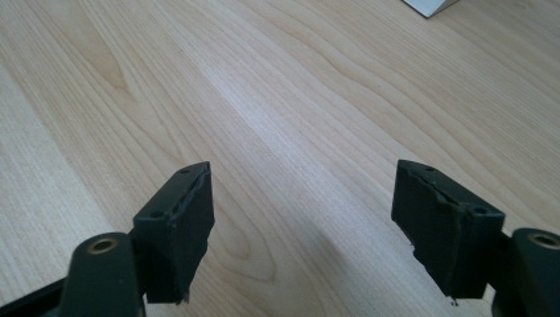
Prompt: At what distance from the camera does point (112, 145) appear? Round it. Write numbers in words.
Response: thirteen centimetres

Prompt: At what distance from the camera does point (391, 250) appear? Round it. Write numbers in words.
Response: thirteen centimetres

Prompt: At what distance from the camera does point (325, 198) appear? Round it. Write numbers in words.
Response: fourteen centimetres

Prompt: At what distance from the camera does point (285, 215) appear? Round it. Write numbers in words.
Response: thirteen centimetres

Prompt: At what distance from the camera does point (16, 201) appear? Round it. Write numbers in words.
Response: twelve centimetres

